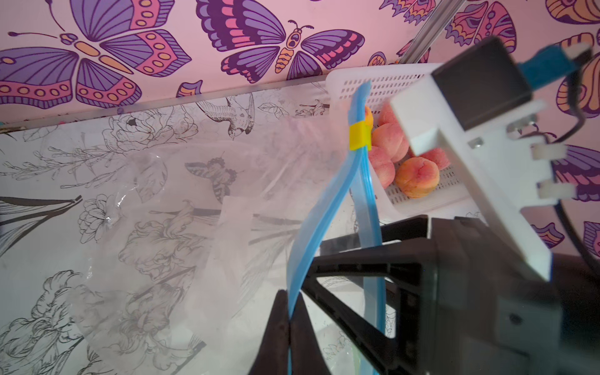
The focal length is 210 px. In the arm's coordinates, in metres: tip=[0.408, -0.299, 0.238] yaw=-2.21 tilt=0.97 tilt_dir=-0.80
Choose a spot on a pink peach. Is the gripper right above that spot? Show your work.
Pink peach: at (417, 173)
Spot straight below the gripper: (254, 302)
Error right in the image ≈ 0.261 m
Error up in the image ≈ 0.182 m
Image right, in the arm's axes = (cos(yaw), sin(yaw)) = (cos(-2.21), sin(-2.21)) = (-0.597, -0.803)
Image up, in the arm's axes = (-sin(yaw), cos(yaw)) = (0.803, -0.597)
Move = error right · image right + error up · image up = 0.261 · (-0.597, -0.803) + 0.182 · (0.803, -0.597) = (-0.010, -0.318) m
Goal = tip + move = (0.408, -0.299) + (-0.010, -0.318) = (0.398, -0.617) m
Length of the move = √((-0.010)² + (-0.318)²) = 0.318 m
Lined up (within 0.02 m)? 0.318 ≥ 0.02, so no
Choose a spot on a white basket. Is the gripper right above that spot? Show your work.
White basket: at (390, 78)
Spot straight below the gripper: (254, 302)
Error right in the image ≈ 0.213 m
Error up in the image ≈ 0.338 m
Image right, in the arm's axes = (cos(yaw), sin(yaw)) = (cos(-2.21), sin(-2.21)) = (-0.597, -0.803)
Image up, in the arm's axes = (-sin(yaw), cos(yaw)) = (0.803, -0.597)
Move = error right · image right + error up · image up = 0.213 · (-0.597, -0.803) + 0.338 · (0.803, -0.597) = (0.144, -0.373) m
Goal = tip + move = (0.408, -0.299) + (0.144, -0.373) = (0.552, -0.672) m
Length of the move = √(0.144² + (-0.373)²) = 0.400 m
Lined up (within 0.02 m)? 0.400 ≥ 0.02, so no
